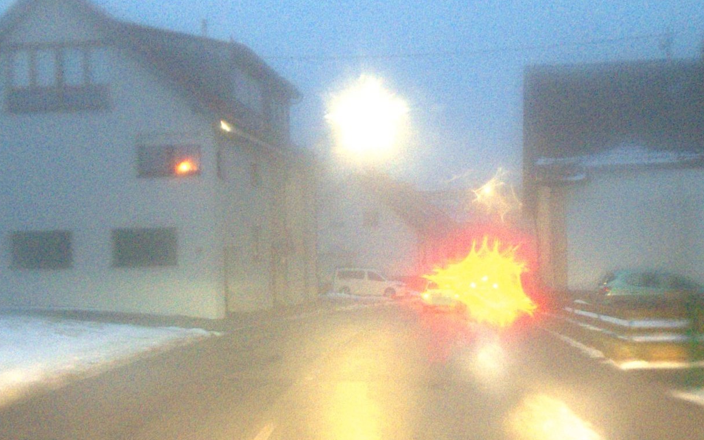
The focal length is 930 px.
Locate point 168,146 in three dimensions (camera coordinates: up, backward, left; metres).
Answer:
(2.14, -28.84, 5.62)

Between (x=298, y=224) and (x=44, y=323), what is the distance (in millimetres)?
23937

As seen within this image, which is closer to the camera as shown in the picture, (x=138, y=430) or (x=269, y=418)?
(x=138, y=430)

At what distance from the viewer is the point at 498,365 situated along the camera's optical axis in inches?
574

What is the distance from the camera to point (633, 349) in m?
13.6

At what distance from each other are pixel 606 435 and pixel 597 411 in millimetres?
1666

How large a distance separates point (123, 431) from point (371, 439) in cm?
237

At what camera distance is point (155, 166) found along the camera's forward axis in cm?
3215

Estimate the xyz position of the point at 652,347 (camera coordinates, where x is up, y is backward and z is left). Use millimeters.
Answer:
(-1778, -13489, -4388)

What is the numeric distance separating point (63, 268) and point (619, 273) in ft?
54.8

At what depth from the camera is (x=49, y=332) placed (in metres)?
16.7

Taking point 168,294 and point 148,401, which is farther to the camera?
point 168,294

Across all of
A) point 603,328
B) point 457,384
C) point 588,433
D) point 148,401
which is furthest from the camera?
point 603,328

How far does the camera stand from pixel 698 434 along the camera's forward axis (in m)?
8.15

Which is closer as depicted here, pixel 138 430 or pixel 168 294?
pixel 138 430

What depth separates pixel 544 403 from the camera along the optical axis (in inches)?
356

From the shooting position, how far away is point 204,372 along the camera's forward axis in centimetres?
1368

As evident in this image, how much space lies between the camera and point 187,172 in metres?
28.6

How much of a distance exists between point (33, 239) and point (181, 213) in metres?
4.90

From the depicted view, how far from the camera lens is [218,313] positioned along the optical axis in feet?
92.8

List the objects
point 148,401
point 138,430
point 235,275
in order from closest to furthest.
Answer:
point 138,430
point 148,401
point 235,275

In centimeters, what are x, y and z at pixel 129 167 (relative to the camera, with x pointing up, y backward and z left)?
(154, -2878, 682)

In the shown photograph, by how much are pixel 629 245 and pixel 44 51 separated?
19.7 meters
